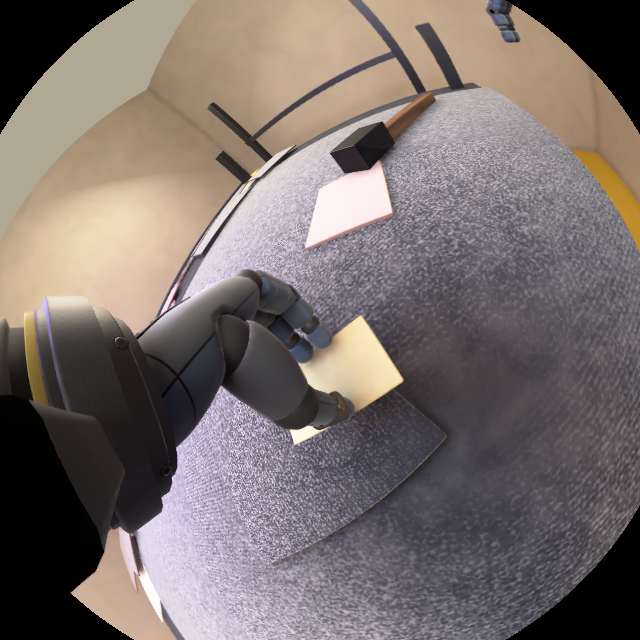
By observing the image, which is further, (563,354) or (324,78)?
(324,78)

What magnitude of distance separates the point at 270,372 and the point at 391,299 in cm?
17.4

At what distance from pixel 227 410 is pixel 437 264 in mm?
321

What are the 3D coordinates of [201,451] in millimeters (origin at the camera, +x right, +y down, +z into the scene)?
(-200, 221, 293)

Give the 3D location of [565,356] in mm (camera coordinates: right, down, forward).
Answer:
(184, 27, 92)

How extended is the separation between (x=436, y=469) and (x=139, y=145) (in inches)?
109.92

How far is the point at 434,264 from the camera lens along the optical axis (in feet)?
0.662

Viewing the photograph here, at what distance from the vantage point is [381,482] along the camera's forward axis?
0.437ft

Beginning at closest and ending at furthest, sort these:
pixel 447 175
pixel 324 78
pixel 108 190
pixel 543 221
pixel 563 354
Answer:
pixel 563 354
pixel 543 221
pixel 447 175
pixel 324 78
pixel 108 190

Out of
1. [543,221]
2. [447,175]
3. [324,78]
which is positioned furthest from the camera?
[324,78]

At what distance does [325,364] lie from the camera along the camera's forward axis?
161 millimetres

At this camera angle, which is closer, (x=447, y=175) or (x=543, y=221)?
(x=543, y=221)

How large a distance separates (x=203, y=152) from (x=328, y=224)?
2529 mm

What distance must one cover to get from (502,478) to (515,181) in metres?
0.321

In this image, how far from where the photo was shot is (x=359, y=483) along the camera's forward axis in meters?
0.142

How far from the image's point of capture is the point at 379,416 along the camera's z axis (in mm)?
162

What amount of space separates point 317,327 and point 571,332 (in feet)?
0.682

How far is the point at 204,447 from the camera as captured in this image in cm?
29.3

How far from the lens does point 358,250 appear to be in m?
0.279

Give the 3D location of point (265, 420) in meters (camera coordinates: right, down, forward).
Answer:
(-0.062, 0.114, 0.230)

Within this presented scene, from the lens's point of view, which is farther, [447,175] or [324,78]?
[324,78]

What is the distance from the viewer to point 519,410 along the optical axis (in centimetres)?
10.4

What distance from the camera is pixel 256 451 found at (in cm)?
21.7
